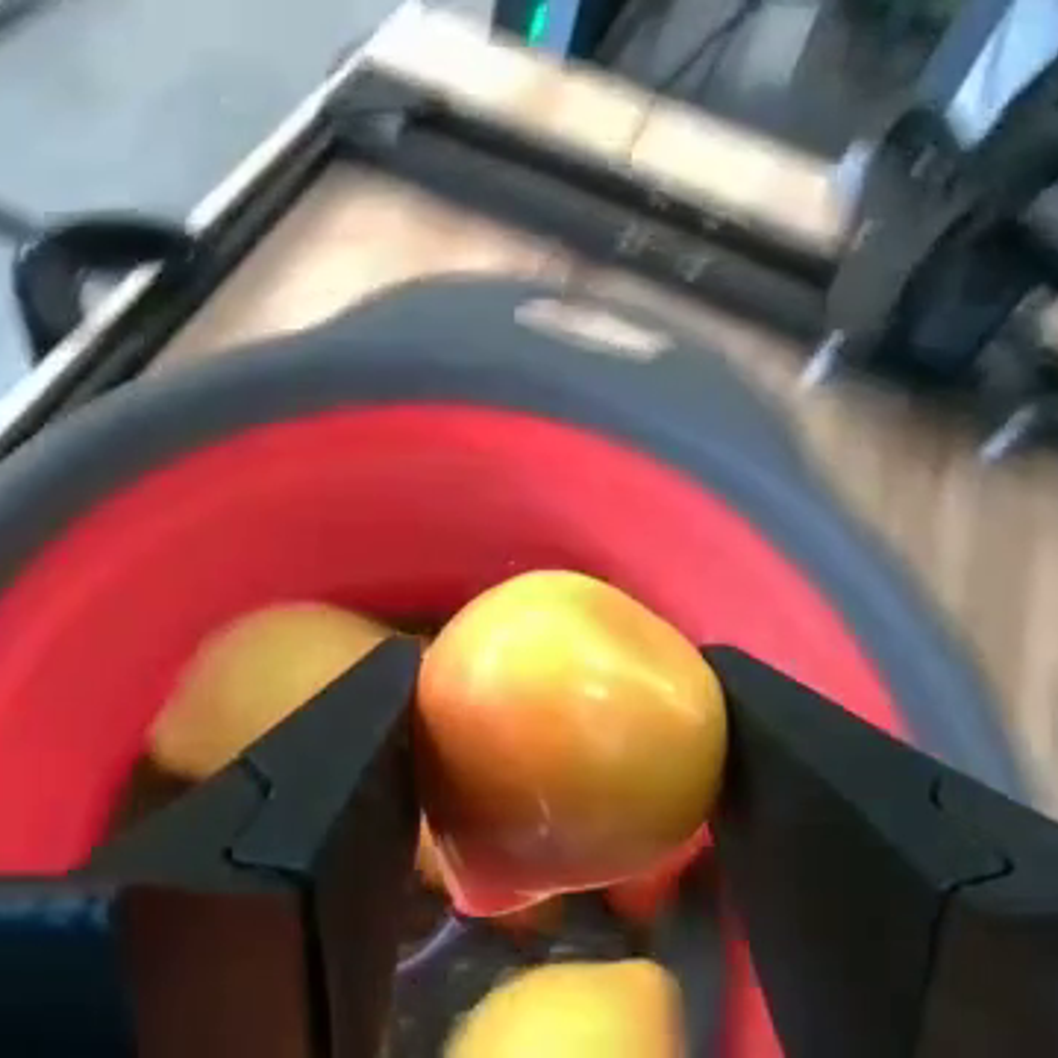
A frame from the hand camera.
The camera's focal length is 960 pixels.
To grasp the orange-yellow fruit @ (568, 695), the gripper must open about 3.0 cm.
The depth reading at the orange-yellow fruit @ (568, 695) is 8.5 cm.
